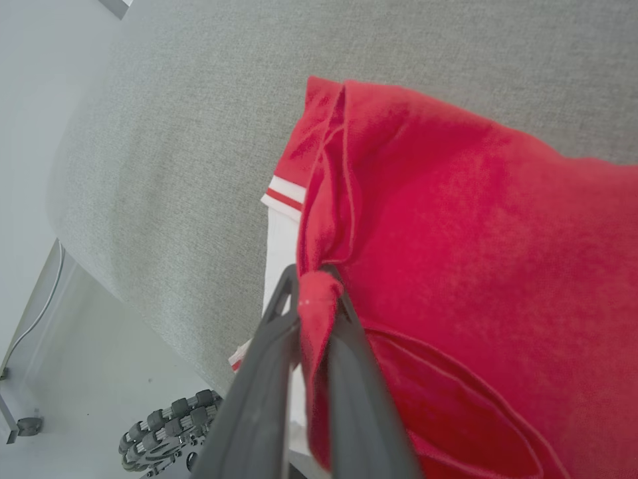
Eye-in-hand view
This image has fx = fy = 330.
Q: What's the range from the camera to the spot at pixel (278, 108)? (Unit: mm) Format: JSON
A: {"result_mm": 217}
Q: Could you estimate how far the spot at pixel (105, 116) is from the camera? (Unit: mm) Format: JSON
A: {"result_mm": 374}
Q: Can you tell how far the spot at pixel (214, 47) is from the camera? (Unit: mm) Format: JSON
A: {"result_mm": 281}
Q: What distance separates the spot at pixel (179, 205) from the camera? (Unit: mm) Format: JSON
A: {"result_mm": 250}
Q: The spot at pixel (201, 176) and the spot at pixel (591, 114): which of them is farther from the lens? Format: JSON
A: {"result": "spot at pixel (201, 176)"}
